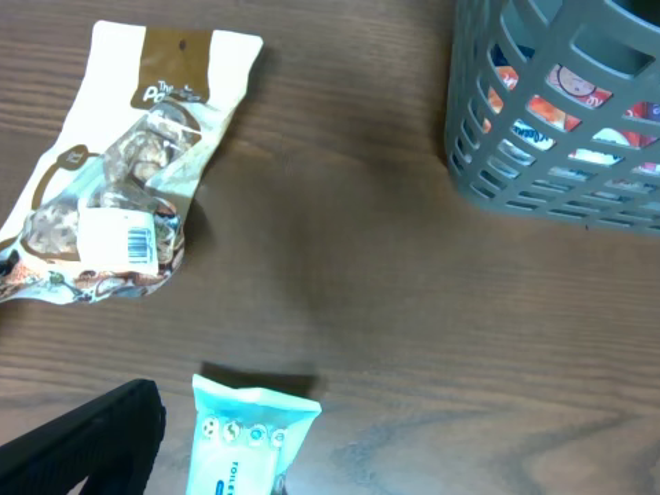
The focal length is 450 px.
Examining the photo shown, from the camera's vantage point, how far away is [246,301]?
32.6cm

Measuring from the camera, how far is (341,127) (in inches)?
14.23

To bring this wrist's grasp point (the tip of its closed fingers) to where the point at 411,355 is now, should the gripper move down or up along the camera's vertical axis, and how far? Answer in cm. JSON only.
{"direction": "down", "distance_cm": 4.4}

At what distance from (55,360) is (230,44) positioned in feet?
0.807

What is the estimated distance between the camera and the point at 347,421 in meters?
0.307

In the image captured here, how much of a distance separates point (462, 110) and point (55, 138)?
300mm

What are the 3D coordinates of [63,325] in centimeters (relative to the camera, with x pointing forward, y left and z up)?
(32.1, 18.0, -5.3)

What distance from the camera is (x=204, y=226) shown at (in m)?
0.340

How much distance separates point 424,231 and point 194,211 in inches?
6.82

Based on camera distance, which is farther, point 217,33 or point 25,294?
point 217,33

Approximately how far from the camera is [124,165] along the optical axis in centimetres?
30.8

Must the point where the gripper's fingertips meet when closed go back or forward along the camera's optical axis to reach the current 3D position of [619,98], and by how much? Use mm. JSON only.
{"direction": "forward", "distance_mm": 59}

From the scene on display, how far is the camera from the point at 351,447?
0.993 feet

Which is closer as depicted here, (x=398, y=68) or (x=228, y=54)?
(x=228, y=54)

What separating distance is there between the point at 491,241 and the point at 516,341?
7.8 cm

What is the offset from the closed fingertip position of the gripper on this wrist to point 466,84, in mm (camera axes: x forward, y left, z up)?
(152, -69, 126)

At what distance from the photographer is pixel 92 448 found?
0.081 meters

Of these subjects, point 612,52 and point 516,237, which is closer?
point 612,52

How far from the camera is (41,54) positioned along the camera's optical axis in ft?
1.226

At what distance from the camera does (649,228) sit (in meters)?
0.316

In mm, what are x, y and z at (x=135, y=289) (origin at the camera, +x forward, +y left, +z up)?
(278, 115, -25)

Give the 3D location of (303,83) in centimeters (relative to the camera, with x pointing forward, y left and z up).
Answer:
(37.1, 2.1, 13.5)

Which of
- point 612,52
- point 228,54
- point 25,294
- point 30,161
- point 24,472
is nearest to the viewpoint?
point 24,472

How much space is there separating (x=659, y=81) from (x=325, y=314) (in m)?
0.241

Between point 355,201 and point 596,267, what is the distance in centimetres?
19.8

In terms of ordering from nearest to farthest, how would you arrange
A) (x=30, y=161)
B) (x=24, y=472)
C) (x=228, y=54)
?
1. (x=24, y=472)
2. (x=228, y=54)
3. (x=30, y=161)

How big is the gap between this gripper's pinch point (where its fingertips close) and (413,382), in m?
0.233
